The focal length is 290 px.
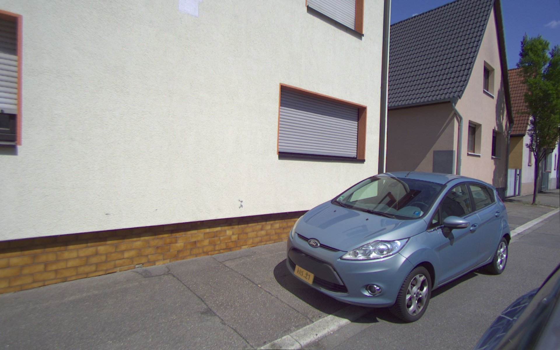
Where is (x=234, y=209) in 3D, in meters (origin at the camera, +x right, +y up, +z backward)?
(-0.67, -0.60, -4.70)

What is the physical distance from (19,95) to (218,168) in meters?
2.42

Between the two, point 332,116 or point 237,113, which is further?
point 332,116

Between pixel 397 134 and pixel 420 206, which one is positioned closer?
pixel 420 206

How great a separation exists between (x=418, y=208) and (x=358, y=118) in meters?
3.04

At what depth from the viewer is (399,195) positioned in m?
5.06

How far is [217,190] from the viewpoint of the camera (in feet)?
14.8

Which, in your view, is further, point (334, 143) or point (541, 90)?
point (541, 90)

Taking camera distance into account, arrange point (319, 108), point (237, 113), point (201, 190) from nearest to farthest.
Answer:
1. point (201, 190)
2. point (237, 113)
3. point (319, 108)

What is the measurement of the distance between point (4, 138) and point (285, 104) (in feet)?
13.2

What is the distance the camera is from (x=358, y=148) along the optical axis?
22.9 feet

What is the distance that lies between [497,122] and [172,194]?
16082mm

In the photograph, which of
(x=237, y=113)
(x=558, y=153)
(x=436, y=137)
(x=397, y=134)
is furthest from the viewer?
(x=558, y=153)

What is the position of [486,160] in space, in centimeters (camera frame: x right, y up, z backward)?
(966, 49, -1329)

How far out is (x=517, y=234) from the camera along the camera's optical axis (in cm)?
731

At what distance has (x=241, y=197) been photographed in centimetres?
481

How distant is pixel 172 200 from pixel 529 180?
25.0 metres

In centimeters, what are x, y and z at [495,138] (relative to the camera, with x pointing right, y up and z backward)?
(1058, 153, -1401)

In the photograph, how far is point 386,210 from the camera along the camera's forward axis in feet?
15.9

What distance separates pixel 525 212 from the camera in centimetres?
1110

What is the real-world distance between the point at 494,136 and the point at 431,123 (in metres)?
5.07

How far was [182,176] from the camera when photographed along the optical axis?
4132 mm

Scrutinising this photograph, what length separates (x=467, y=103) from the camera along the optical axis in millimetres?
11407
